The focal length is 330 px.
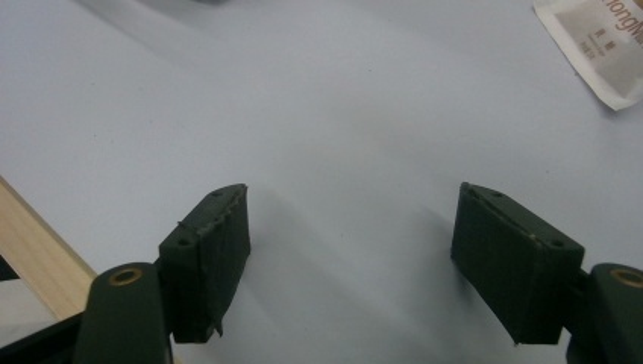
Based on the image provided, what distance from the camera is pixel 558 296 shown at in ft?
0.208

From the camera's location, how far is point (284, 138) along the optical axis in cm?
12.6

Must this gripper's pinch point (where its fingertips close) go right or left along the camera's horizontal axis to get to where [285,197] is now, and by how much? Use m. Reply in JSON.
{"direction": "left", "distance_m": 0.021}

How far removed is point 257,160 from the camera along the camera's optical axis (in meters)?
0.122

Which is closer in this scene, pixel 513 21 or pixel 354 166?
pixel 354 166

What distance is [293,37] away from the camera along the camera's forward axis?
0.492 ft

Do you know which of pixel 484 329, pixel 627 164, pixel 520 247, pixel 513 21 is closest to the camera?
pixel 520 247

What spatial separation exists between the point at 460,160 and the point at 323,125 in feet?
0.172

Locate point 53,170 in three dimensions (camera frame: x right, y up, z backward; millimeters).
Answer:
(-99, 4, -122)

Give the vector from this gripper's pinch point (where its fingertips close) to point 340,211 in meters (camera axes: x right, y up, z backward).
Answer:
(-0.002, -0.004, 0.000)

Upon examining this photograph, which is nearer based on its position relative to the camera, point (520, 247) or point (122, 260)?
point (520, 247)

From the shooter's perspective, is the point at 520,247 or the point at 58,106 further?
the point at 58,106

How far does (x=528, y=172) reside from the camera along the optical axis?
0.118 metres

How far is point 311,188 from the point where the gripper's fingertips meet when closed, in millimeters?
13

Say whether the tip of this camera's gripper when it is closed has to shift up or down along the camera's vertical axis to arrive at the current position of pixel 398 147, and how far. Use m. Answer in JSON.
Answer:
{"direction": "up", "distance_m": 0.019}

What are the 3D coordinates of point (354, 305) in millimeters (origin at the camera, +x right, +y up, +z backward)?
(10, -38, -100)

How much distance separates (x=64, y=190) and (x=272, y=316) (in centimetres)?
8.9

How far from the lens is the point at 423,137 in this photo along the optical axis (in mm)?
125

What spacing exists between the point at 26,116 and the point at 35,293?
75mm

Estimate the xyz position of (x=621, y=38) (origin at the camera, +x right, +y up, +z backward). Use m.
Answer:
(0.120, 0.057, -0.132)

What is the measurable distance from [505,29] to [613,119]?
5.9 cm

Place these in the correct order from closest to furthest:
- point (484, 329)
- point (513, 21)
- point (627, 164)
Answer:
point (484, 329), point (627, 164), point (513, 21)

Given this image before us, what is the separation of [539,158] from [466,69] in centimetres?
4.8

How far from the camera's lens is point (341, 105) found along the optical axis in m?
0.133

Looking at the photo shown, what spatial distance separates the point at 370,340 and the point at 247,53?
0.124 meters

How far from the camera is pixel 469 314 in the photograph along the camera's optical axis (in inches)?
3.87

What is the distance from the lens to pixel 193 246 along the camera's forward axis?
6.3cm
